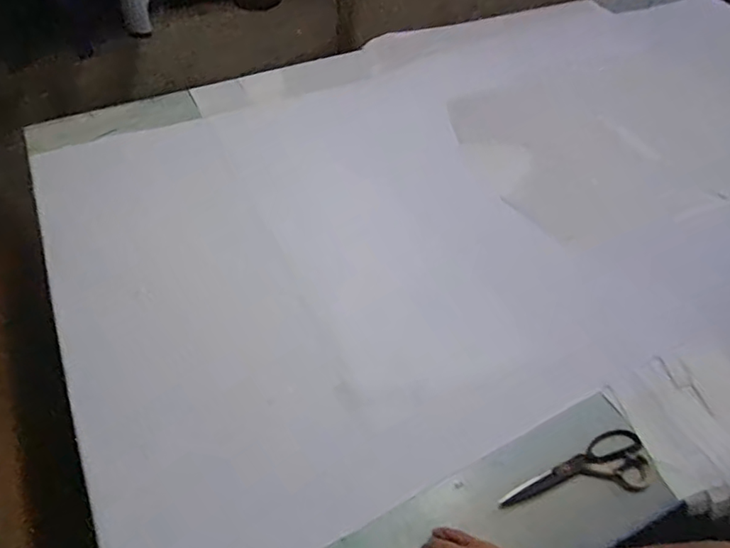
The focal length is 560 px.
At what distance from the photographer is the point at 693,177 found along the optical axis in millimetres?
1347

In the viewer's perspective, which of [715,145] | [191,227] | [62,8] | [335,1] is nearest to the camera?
[191,227]

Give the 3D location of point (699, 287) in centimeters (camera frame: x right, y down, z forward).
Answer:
(93.7, 3.7, 156.5)

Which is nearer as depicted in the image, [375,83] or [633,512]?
[633,512]

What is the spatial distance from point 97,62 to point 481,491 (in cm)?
144.0

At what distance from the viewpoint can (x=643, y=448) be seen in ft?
2.518

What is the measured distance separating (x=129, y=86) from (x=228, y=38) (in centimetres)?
42.4

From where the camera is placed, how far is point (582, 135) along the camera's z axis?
1247 mm

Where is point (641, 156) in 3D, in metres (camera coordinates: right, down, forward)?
(0.595, -0.252, 1.200)

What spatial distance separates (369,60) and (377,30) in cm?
65.7

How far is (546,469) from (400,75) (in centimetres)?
101.4

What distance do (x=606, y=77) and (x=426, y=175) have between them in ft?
1.445

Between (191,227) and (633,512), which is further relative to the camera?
(191,227)

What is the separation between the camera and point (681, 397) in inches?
32.61

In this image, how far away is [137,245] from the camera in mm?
1016

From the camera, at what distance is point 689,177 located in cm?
134.5

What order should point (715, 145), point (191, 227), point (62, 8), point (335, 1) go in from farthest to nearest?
point (335, 1)
point (62, 8)
point (715, 145)
point (191, 227)

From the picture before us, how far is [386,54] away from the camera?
1.446m

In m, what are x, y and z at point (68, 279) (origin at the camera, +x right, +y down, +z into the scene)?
(-0.497, 0.009, 0.935)

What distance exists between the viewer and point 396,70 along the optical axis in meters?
1.419

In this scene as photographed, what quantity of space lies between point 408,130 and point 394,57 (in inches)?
8.93

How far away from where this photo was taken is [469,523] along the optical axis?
71.1cm

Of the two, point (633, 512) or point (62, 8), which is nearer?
point (633, 512)
